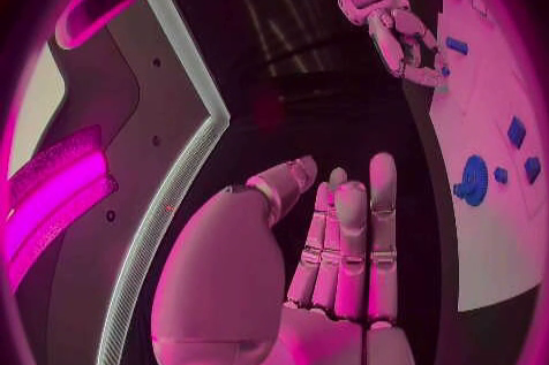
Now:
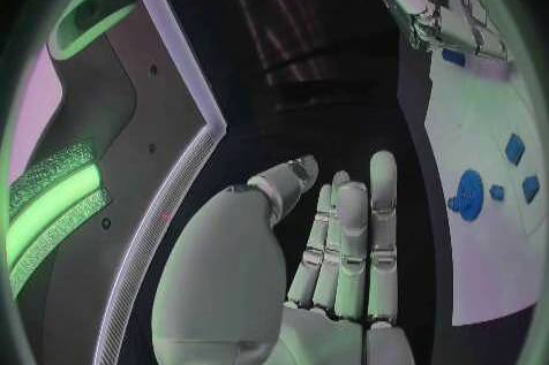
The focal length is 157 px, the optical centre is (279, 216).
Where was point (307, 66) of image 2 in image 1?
[310, 57]
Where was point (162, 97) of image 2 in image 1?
[164, 90]
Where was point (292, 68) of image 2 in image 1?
[295, 59]
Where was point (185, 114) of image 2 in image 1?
[188, 106]
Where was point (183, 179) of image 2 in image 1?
[187, 171]
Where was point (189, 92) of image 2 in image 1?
[192, 85]
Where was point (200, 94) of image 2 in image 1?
[202, 87]
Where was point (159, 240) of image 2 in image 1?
[163, 231]
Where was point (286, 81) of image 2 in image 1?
[289, 72]
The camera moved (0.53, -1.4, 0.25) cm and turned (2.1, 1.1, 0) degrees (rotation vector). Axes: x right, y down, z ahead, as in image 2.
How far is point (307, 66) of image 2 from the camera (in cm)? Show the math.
In image 1: (310, 57)
Lens distortion: too large to triangulate
Estimated depth ≈ 103.5 cm
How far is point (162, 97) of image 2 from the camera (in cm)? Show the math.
In image 1: (164, 90)
Lens distortion: too large to triangulate
Estimated depth ≈ 90.0 cm
